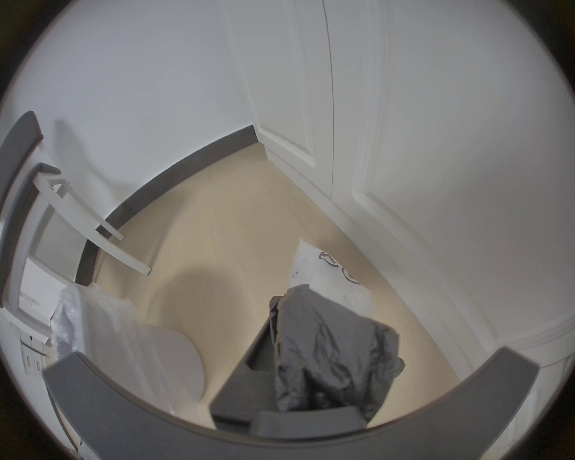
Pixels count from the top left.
Prompt: Determine whether the spot at (328, 122) is positioned farther from the camera than the spot at (249, 336).
Response: No.

Prompt: The spot at (407, 112) vs the spot at (188, 236): is the first one nearer the camera?
Response: Yes.

Prompt: Is the spot at (278, 110) less than 19 centimetres out from the lens?
Response: No.

Prompt: From the camera, how far is the spot at (213, 283)? Measure in centimetres. Just the number.
Response: 33.2

Prompt: Taking depth into account, what's the distance between the spot at (213, 283) and the spot at (188, 236)? Measure in centimetres. Just the number.
Response: 19.7

Prompt: Distance of the spot at (321, 173) from the lens? Measure in centimetres. Just the number.
Response: 27.8

Prompt: How far off is the spot at (278, 110) from the spot at (249, 336)? Measure in centimetres. Just the number.
Response: 46.3

